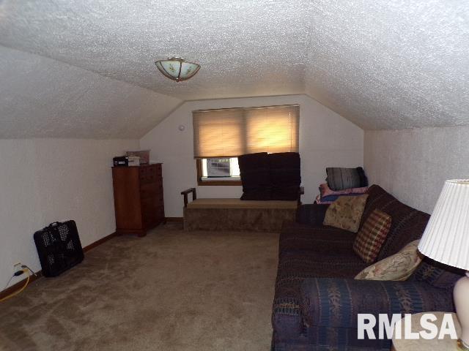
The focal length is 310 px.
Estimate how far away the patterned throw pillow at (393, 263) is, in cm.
172.8
